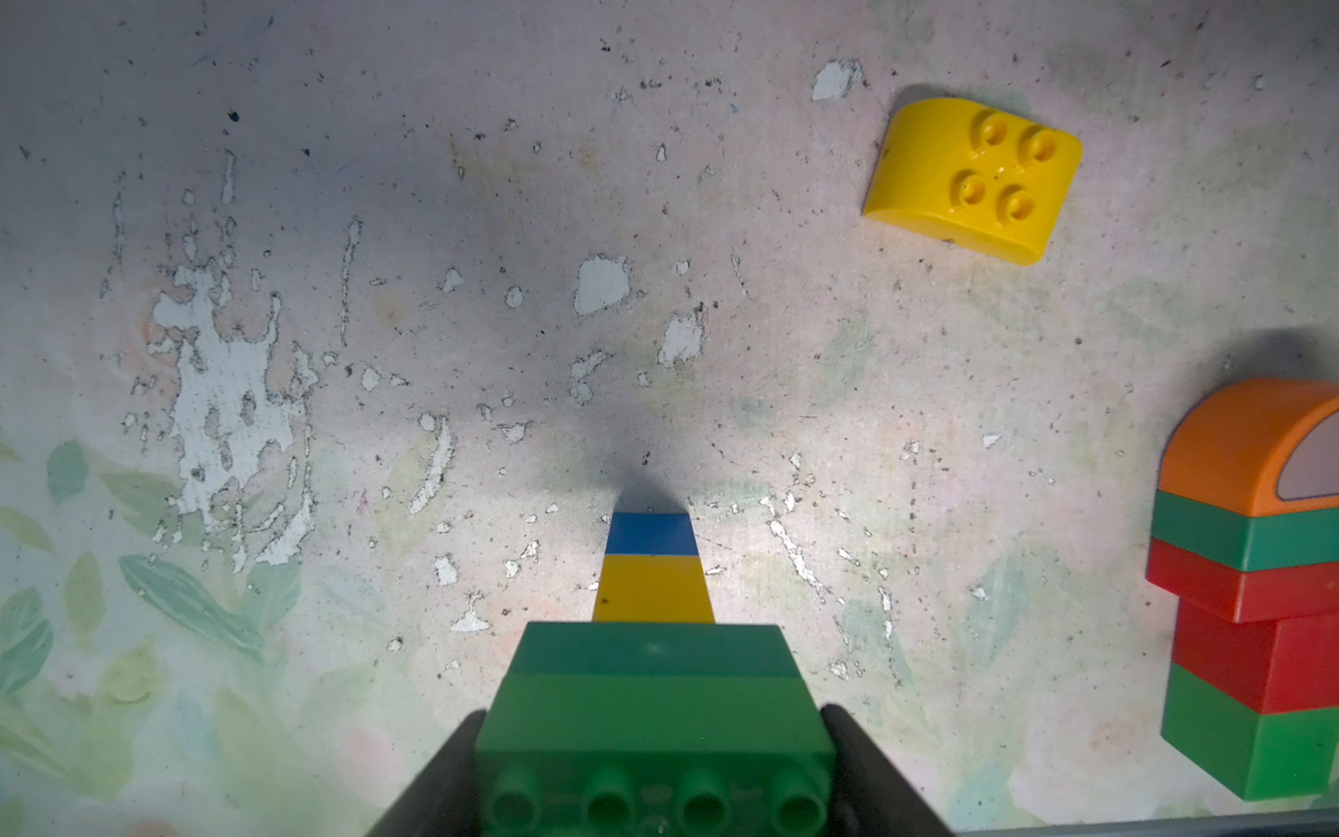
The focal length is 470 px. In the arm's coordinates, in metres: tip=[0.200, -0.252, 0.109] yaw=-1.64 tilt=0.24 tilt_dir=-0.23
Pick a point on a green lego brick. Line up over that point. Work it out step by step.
Green lego brick: at (560, 646)
Where the gripper would land: (646, 527)
Error right in the image ≈ -0.017 m
Error up in the image ≈ 0.019 m (measured in the arm's xy plane; from this camera angle, the point appears below the landing spot)
Image right, in the arm's axes = (cos(yaw), sin(yaw)) = (cos(-1.64), sin(-1.64)) = (-0.069, -0.998)
Image up, in the arm's axes = (-sin(yaw), cos(yaw)) = (0.998, -0.069)
Move = error right * image right + error up * image up = -0.017 * (-0.069, -0.998) + 0.019 * (0.998, -0.069) = (0.020, 0.016) m
Goal = tip + move = (0.200, -0.252) + (0.020, 0.016) = (0.220, -0.236) m
Distance to move = sqrt(0.020^2 + 0.016^2) = 0.026 m
Lined up already (within 0.02 m)? 0.026 >= 0.02, so no
